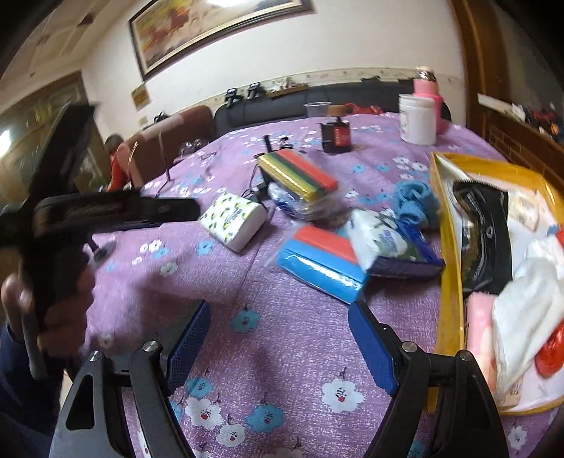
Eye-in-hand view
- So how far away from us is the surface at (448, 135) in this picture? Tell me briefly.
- Looking through the camera, the surface at (448, 135) is about 37 cm away.
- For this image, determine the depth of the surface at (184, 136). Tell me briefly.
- In camera coordinates, the surface at (184, 136) has a depth of 150 cm.
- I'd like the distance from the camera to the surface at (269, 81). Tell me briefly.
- The camera sees the surface at (269, 81) at a depth of 144 cm.
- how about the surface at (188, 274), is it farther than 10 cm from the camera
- yes
